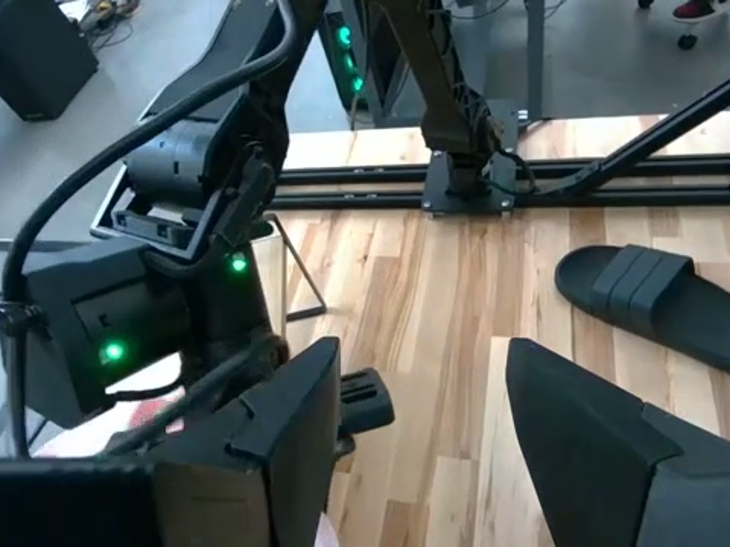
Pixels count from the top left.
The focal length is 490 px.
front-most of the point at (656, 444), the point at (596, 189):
The point at (656, 444)
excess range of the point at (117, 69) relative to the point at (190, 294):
314.8cm
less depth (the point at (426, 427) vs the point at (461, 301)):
The point at (426, 427)
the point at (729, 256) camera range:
55.3cm
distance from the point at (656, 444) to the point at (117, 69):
398.9cm
